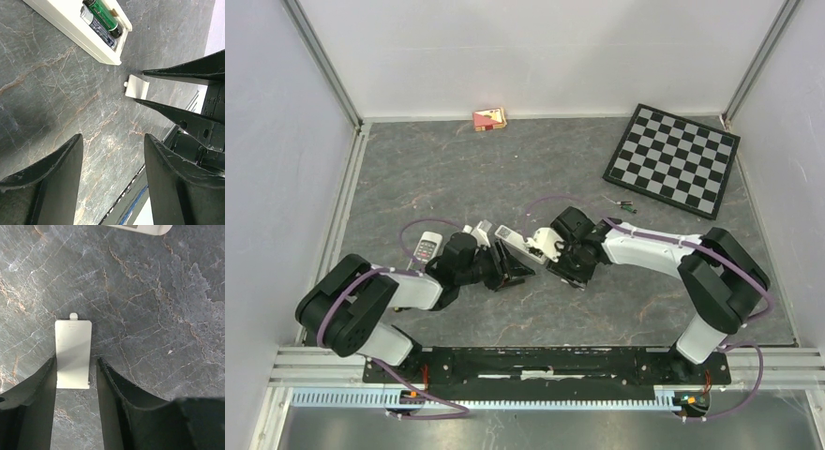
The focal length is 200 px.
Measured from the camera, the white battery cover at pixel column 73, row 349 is 14.0 cm away.
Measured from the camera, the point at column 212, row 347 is 15.8 cm away.
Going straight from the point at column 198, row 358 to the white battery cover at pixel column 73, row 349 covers 9.3 cm.
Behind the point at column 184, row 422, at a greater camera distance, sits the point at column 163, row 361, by 12.6 cm.
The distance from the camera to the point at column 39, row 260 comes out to 10.9 cm.
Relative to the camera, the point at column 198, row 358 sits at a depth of 16.2 cm.
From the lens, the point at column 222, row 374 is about 17.5 cm away.
